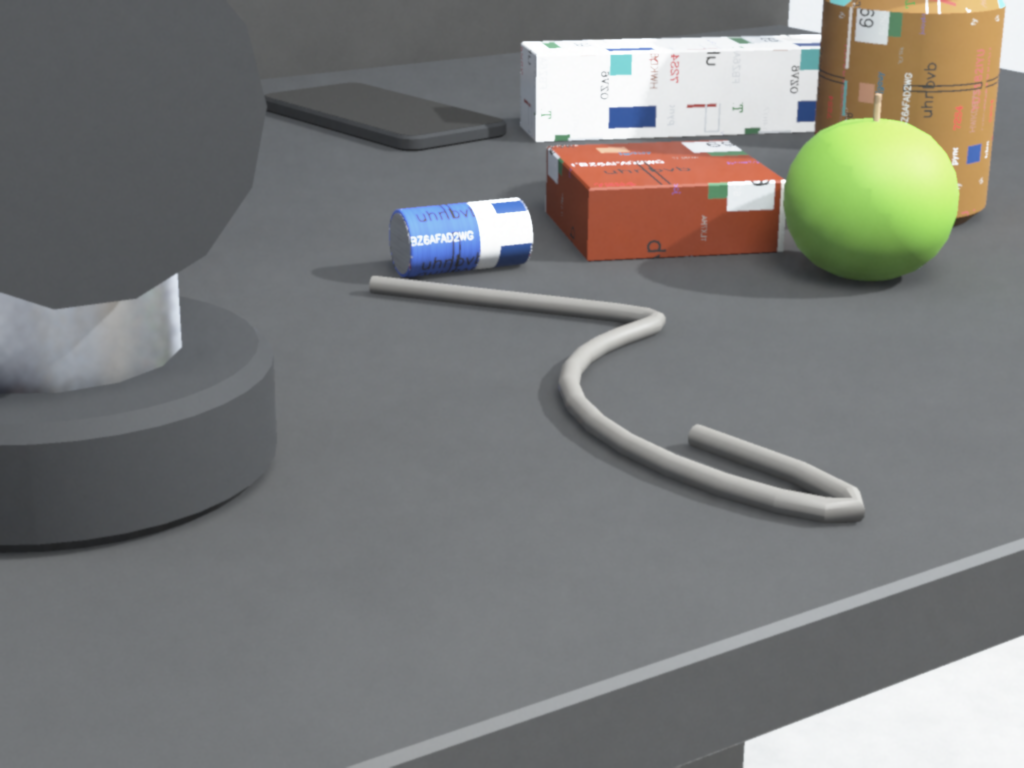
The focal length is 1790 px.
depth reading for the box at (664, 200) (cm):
70.6
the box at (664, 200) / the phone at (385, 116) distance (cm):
26.8
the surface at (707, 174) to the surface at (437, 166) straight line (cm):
18.3
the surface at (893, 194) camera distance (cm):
65.2
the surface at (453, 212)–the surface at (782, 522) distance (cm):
24.9
